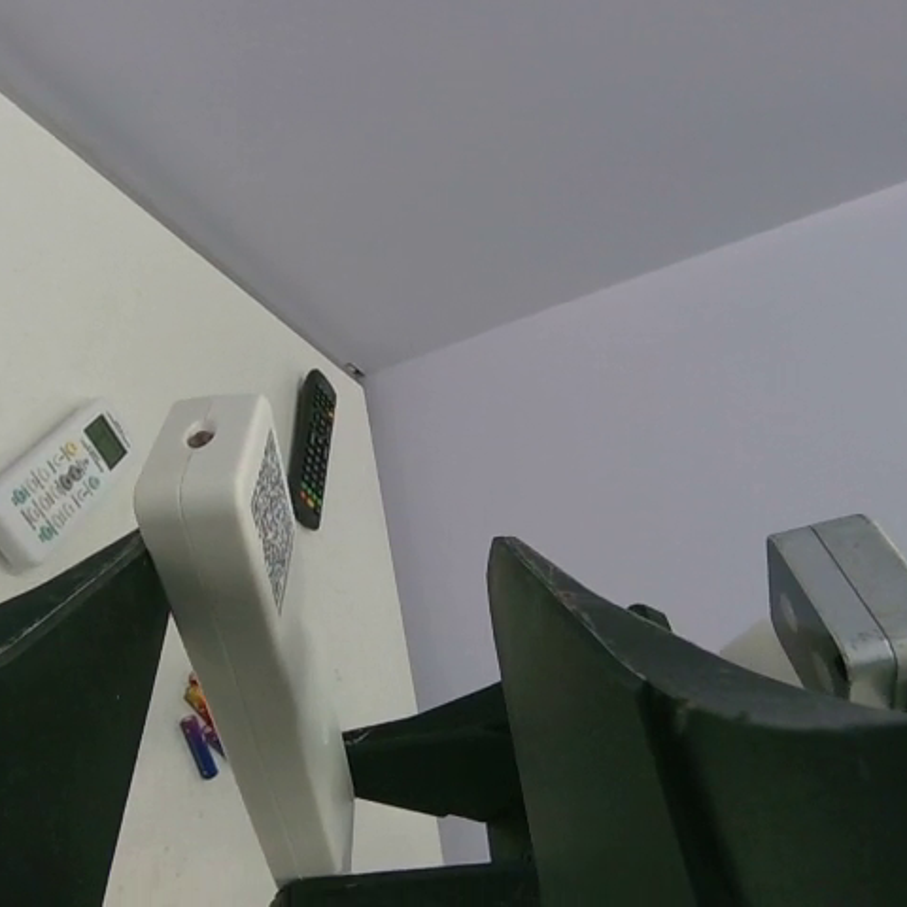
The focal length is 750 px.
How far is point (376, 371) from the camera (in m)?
1.033
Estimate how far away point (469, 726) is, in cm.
21.8
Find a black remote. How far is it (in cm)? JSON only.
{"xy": [316, 397], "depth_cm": 78.9}
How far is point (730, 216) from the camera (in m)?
0.817
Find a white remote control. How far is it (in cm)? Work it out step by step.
Position in the image: (44, 496)
Endpoints: (27, 452), (88, 513)
Apparent size = √((88 − 27)² + (513 − 452)²) = 86 px
Real size ≈ 5.0 cm
Depth = focal length × real size ÷ apparent size = 750 × 5.0 ÷ 86 = 43.6 cm
